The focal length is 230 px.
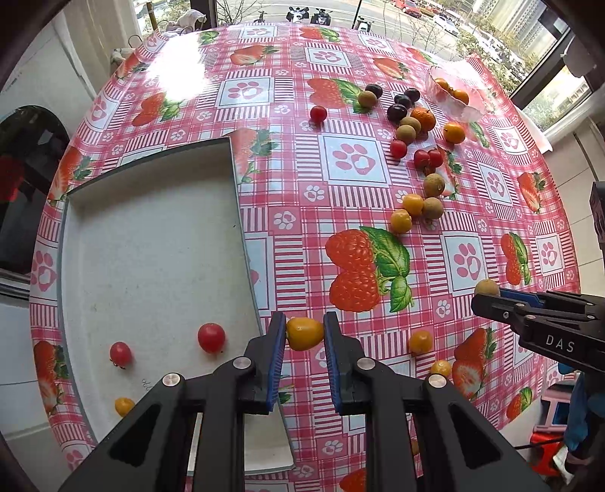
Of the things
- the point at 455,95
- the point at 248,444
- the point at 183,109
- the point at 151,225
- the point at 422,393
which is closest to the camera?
the point at 422,393

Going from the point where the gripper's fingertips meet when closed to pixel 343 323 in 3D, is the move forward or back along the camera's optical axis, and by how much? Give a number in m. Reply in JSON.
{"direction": "forward", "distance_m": 0.065}

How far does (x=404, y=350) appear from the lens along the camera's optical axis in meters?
0.195

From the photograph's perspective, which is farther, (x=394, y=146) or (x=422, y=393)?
(x=394, y=146)

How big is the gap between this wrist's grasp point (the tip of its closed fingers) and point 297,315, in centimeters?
6.4

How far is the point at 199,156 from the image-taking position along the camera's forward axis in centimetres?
19.5

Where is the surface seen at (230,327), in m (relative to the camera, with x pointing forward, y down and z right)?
(0.180, 0.057, -0.061)

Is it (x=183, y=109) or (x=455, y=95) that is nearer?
(x=183, y=109)

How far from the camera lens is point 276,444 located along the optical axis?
6.26 inches

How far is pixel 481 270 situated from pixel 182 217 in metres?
0.335

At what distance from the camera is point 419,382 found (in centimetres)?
6.9

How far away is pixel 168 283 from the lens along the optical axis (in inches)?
7.12

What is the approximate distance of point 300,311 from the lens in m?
0.194

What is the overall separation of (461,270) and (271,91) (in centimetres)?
32.5

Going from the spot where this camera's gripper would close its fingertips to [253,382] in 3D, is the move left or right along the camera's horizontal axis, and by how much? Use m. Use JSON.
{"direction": "left", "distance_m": 0.018}

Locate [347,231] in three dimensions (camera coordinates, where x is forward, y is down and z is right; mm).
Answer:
(216, -25, 40)

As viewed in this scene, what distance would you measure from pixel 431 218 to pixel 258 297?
193 millimetres

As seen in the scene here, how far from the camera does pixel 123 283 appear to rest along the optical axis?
174mm

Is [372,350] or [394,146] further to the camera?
[394,146]

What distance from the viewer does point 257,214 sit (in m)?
0.210

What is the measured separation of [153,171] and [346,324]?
240mm

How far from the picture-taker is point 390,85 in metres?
0.288

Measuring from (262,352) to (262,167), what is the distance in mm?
188

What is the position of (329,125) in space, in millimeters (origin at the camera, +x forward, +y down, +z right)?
(246, -159, 30)

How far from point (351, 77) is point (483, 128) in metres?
0.281

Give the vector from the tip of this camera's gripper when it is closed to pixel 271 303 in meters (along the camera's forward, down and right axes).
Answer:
(0.063, 0.004, -0.027)

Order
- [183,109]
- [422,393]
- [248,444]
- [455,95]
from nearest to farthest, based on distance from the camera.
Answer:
[422,393]
[248,444]
[183,109]
[455,95]
